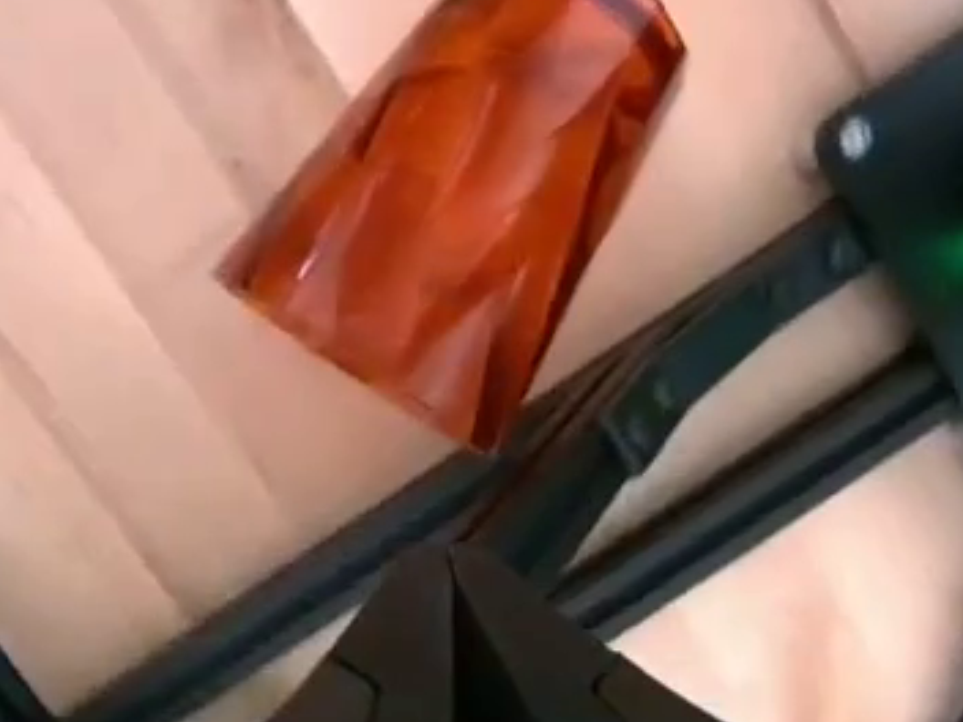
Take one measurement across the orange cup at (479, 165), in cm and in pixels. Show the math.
True size ≈ 6.8 cm
Edge pixels: (363, 94), (598, 239)
Size in pixels = sqrt((598 - 363)^2 + (239 - 94)^2) = 276 px
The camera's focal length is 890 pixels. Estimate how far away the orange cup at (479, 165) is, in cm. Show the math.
Depth = focal length * true size / size in pixels = 890 * 6.8 / 276 = 21.9 cm
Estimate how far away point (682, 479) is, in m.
0.283
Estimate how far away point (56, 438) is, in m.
0.272
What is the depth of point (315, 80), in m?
0.266
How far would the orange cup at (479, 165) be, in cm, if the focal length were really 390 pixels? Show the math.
Depth = focal length * true size / size in pixels = 390 * 6.8 / 276 = 9.6 cm
